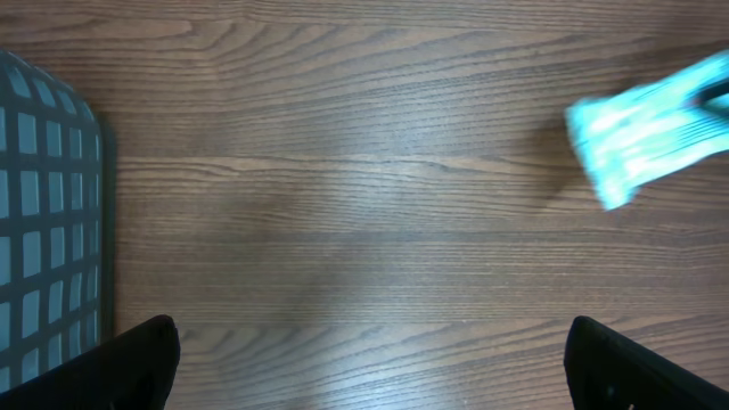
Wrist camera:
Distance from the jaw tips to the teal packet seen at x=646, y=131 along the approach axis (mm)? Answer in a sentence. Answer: Along where the gripper points, the separation between its tips and the teal packet seen at x=646, y=131 is 207mm.
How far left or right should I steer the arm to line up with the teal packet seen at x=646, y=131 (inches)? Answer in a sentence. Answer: The left/right gap between the gripper fingers and the teal packet seen at x=646, y=131 measures 8.5in to the right.
